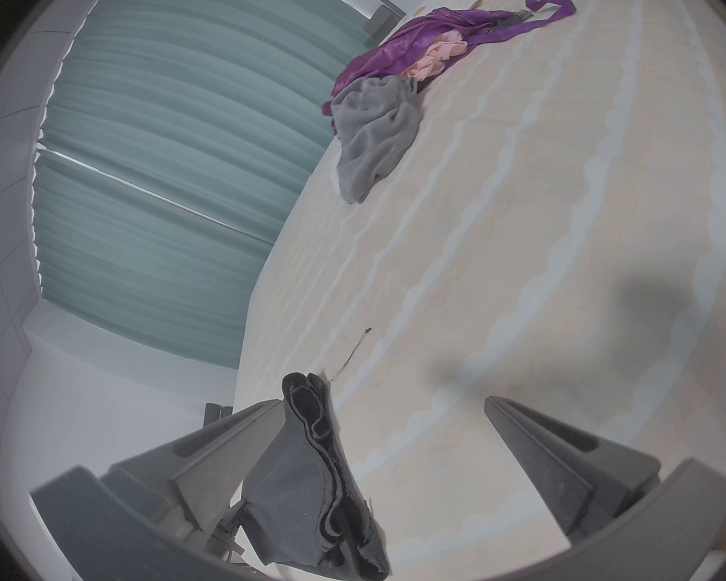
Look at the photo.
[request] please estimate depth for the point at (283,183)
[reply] Close to 1385 mm.
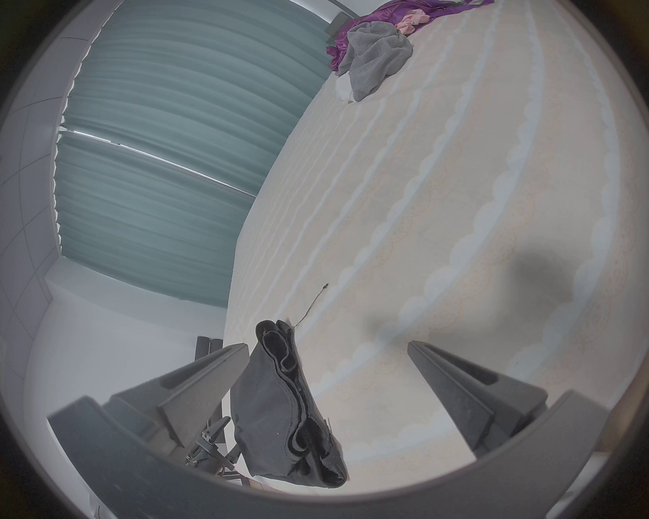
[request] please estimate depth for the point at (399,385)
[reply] Close to 105 mm.
